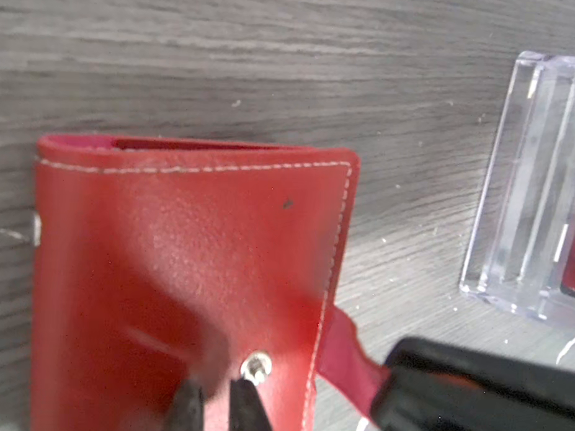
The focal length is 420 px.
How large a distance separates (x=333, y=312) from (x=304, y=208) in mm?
32

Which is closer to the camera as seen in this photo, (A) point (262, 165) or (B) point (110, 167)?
(B) point (110, 167)

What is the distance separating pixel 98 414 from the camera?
0.260ft

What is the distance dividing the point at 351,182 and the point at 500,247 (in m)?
0.141

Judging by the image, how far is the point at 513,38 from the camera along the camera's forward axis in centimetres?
18.6

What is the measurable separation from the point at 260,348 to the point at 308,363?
1.8 cm

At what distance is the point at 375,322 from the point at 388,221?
0.039m

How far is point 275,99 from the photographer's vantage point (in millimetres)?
110

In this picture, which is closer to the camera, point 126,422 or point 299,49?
point 126,422

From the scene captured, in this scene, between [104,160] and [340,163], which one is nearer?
[104,160]

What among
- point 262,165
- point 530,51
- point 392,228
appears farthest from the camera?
point 530,51

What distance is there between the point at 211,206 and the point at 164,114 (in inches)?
0.98

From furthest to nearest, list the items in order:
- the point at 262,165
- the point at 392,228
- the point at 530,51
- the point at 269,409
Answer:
the point at 530,51
the point at 392,228
the point at 269,409
the point at 262,165

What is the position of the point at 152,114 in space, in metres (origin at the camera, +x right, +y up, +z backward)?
(-0.030, 0.021, -0.088)

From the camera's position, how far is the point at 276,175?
0.293 feet

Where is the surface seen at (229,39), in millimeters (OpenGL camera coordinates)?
(-14, 39, -95)

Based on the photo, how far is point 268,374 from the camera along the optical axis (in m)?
0.105

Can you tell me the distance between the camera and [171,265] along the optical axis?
7.9cm

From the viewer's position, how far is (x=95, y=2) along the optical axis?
7.3 centimetres

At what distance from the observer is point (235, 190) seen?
3.29 inches

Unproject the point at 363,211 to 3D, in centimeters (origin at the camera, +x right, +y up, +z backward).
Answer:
(2.4, 0.2, -15.0)

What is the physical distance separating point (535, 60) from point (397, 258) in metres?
0.100

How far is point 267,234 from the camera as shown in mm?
92
